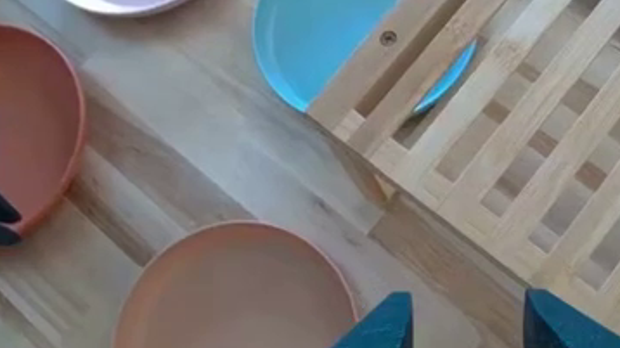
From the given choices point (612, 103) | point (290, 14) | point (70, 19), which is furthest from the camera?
point (70, 19)

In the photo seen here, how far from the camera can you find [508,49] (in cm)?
27.1

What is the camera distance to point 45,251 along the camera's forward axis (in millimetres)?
501

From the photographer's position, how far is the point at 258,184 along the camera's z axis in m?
0.471

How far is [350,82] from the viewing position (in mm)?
288

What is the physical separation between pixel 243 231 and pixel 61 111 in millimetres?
200

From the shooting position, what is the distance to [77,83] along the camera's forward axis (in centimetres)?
50.6

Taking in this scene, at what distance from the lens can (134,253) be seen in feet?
1.575

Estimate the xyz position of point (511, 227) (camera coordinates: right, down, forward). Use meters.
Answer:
(0.092, 0.024, 0.245)

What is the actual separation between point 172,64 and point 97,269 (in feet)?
0.602

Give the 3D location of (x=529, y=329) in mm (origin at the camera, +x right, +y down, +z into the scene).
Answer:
(38, 27, 92)

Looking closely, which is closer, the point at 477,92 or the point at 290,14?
the point at 477,92

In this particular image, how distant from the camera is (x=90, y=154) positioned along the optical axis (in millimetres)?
519

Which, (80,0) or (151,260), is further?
(80,0)

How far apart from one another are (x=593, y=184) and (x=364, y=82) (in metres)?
0.216

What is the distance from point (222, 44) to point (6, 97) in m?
0.195

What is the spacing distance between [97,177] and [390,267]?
0.851 feet

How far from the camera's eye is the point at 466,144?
266 millimetres

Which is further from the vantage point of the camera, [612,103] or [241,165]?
[241,165]

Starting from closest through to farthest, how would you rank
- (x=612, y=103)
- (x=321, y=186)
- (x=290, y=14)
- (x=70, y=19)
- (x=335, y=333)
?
1. (x=612, y=103)
2. (x=335, y=333)
3. (x=321, y=186)
4. (x=290, y=14)
5. (x=70, y=19)

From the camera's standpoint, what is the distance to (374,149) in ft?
0.900

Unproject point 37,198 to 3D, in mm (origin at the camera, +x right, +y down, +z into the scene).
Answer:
(-221, 22, 513)

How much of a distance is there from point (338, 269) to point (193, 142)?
0.166m
